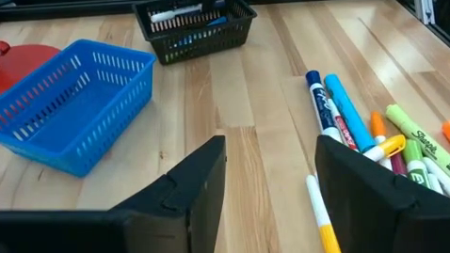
fingertip offset to the green marker at x=434, y=150: right: 175 mm, then down: 95 mm, then forward: 166 mm
lateral move to align with the blue tray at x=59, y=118: left: 224 mm
distance from camera to the blue tray: 348 mm
